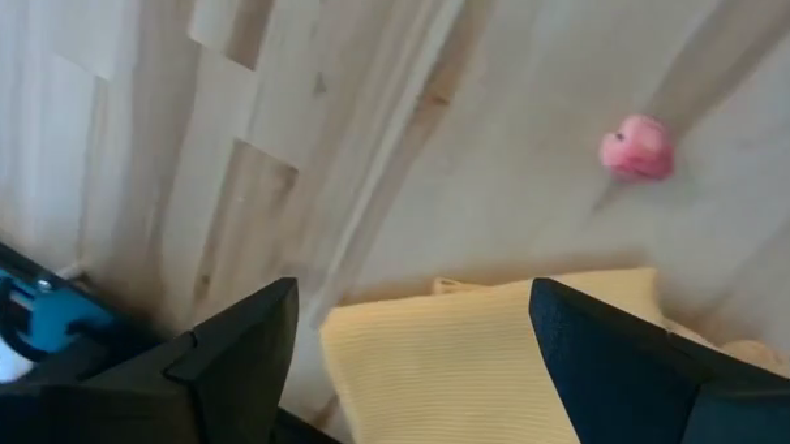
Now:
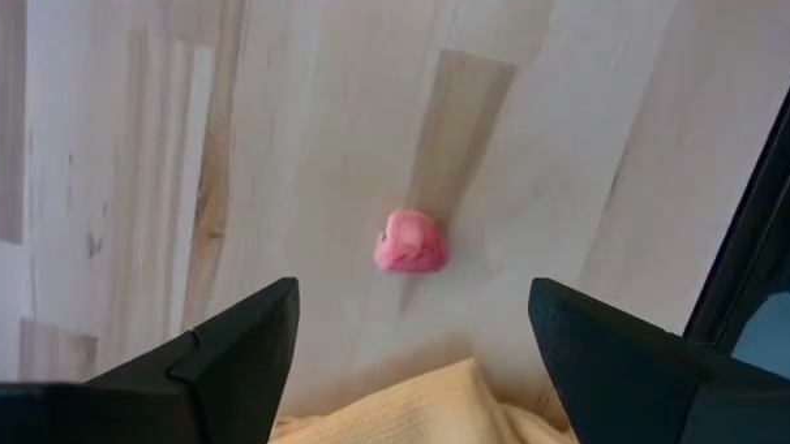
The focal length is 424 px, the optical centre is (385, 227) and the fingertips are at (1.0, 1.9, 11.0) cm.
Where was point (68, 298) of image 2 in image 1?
[283, 129]
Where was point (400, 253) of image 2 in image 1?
[636, 155]
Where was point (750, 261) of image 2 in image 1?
out of view
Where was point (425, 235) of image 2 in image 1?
[663, 144]
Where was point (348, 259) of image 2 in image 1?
[565, 150]
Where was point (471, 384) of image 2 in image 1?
[645, 291]
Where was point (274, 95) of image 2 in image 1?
out of view
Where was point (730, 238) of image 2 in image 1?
out of view
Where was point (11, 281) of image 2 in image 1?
[235, 103]
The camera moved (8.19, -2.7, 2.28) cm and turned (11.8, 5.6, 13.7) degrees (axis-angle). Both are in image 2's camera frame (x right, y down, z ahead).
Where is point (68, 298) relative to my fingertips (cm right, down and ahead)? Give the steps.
Match in image 1: (283, 129)
Lens distortion: small
With the camera's turn undone = (283, 129) rotated by (-11.8, -5.6, -13.7) degrees = (230, 248)
Disparity in x = 230 − 68 = 162 px
Pixels from centre = 230 − 385 = -155 px
Depth = (focal length × move right − pixels from centre × move ahead) ÷ disparity = (424 × 8.19 − (-155) × 2.28) ÷ 162 = (3472.56 − (-353.4)) ÷ 162 = 3825.96 ÷ 162 = 23.6 cm
Right of the camera ≈ -17.9 cm
Down from the camera ≈ 4.1 cm
Offset = (right, down, depth) − fingertips = (-17.9, 4.1, 23.6) − (1.0, 1.9, 11.0) = (-18.9, 2.2, 12.6) cm
Is that point where the fingertips would close? no
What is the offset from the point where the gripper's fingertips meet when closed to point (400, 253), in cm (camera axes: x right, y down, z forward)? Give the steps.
Match in image 1: (636, 155)
Lens distortion: small
With the camera's turn undone = (636, 155) rotated by (-11.8, -5.6, -13.7) degrees = (566, 195)
Disparity in x = 566 − 400 = 166 px
Pixels from centre = 566 − 385 = 181 px
Depth = (focal length × move right − pixels from centre × move ahead) ÷ disparity = (424 × 8.19 − 181 × 2.28) ÷ 166 = (3472.56 − 412.68) ÷ 166 = 3059.88 ÷ 166 = 18.4 cm
Right of the camera = (x − centre x) × depth ÷ focal length = (400 − 385) × 18.4 ÷ 424 = 0.7 cm
Down from the camera = (y − centre y) × depth ÷ focal length = (253 − 227) × 18.4 ÷ 424 = 1.1 cm
Offset = (right, down, depth) − fingertips = (0.7, 1.1, 18.4) − (1.0, 1.9, 11.0) = (-0.3, -0.8, 7.4) cm
Is that point where the fingertips would close? no
